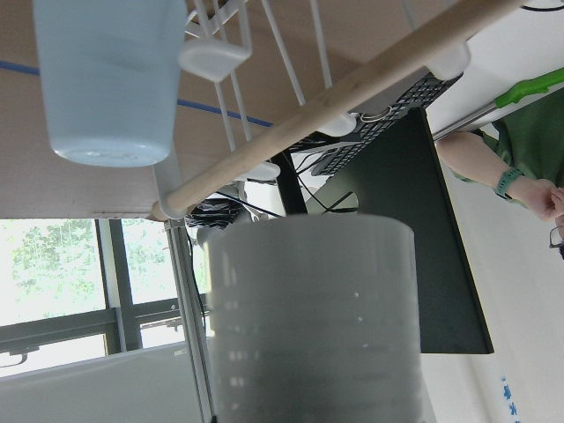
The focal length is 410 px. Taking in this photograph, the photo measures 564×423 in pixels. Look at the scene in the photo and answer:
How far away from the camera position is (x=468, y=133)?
3.418 feet

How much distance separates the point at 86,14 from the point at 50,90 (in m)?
0.038

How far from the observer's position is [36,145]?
472 mm

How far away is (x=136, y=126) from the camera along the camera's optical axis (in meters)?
0.190

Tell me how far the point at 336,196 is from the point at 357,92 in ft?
1.893

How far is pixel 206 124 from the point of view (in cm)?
51.8

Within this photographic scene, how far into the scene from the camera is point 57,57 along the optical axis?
0.181 meters

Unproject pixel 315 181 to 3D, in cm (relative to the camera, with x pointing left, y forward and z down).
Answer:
(-9.5, 118.2, -8.2)

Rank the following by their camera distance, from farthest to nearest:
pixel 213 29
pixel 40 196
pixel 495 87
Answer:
1. pixel 495 87
2. pixel 40 196
3. pixel 213 29

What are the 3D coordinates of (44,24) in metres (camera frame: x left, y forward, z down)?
(0.107, 0.182, -0.084)

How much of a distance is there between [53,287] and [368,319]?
7.177 feet

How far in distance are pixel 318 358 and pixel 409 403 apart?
0.098 feet

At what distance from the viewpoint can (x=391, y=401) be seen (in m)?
0.103

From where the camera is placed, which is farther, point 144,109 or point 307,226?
point 144,109

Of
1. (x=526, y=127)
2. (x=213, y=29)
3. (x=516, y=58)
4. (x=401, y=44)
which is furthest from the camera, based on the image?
(x=526, y=127)

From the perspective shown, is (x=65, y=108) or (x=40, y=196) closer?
(x=65, y=108)

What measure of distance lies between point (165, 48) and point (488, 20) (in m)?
0.143

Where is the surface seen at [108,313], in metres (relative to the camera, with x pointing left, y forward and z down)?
(0.878, 2.054, 0.521)

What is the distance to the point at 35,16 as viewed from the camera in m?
0.188

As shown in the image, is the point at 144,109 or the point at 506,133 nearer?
the point at 144,109

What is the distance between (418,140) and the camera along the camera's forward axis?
541 mm

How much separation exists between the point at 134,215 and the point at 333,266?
2.450 ft

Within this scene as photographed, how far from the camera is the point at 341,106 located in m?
0.179
